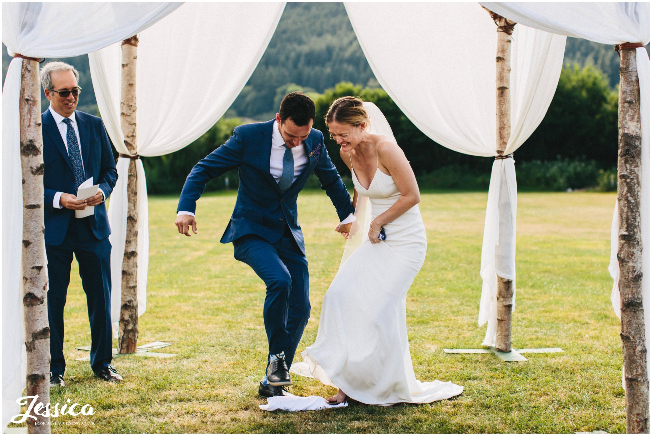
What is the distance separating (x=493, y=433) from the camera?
3.14m

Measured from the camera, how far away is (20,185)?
274 cm

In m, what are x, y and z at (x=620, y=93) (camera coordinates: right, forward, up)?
(1.55, 2.96, 0.65)

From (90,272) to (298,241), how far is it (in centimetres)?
149

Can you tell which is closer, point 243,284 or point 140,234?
point 140,234

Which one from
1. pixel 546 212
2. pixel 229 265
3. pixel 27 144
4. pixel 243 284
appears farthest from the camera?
pixel 546 212

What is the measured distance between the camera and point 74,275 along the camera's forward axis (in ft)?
30.5

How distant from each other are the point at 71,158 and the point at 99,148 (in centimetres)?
24

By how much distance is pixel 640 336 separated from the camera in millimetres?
2938

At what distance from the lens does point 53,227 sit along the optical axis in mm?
3701

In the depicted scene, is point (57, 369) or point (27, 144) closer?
point (27, 144)

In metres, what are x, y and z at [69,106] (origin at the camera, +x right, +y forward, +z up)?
(-1.71, 3.74, 0.74)

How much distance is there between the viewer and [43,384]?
283 cm

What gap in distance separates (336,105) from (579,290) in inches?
216

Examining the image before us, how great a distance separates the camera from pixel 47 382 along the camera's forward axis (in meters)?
2.86

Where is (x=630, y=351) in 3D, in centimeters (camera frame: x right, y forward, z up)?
(160, 293, -70)

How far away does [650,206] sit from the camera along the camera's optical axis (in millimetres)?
2936

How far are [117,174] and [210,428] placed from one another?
2.01 metres

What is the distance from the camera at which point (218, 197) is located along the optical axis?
29297mm

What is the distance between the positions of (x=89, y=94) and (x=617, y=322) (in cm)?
4046

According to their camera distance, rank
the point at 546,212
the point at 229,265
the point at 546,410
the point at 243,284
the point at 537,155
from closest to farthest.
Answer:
the point at 546,410
the point at 243,284
the point at 229,265
the point at 546,212
the point at 537,155

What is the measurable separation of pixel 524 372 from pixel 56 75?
386cm
